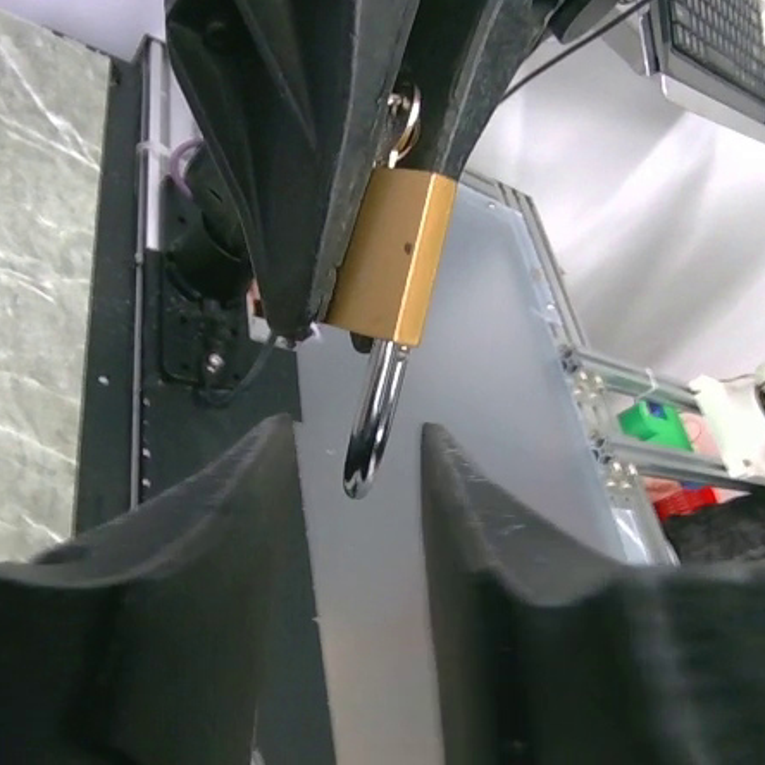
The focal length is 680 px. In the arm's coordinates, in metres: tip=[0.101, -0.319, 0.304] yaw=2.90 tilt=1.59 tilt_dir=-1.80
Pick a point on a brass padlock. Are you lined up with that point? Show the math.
Brass padlock: pixel (393, 255)
Spot straight below the gripper: (51, 705)
Gap right in the picture ≈ -0.018 m (measured in the arm's xy plane; from this camera angle, the point appears right of the landing spot)
Gap up in the picture ≈ 0.007 m
Picture right, in the arm's axes = (cos(yaw), sin(yaw)) = (cos(2.90), sin(2.90)) = (-0.971, 0.239)
Picture up, in the arm's axes = (-sin(yaw), cos(yaw)) = (-0.239, -0.971)
Move = gap right × picture right + gap up × picture up = -0.018 × (-0.971, 0.239) + 0.007 × (-0.239, -0.971) = (0.016, -0.011) m
New position = tip + move = (0.101, -0.319) + (0.016, -0.011) = (0.117, -0.330) m
Distance to move = √(0.016² + (-0.011)²) = 0.019 m
Lined up (within 0.02 m)? 0.019 < 0.02, so yes
